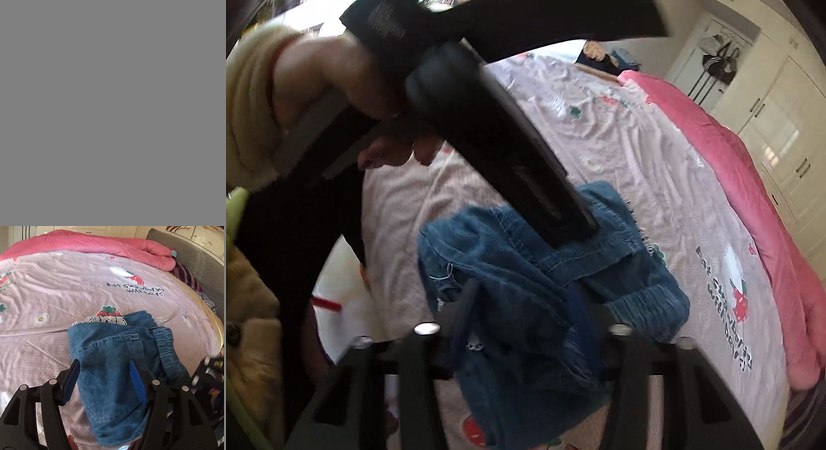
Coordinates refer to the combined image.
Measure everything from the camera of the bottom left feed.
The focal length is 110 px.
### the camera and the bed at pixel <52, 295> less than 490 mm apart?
yep

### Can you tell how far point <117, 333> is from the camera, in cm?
roughly 14.6 cm

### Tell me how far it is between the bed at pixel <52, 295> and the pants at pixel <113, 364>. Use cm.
roughly 23.5 cm

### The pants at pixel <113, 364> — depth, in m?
roughly 0.122 m

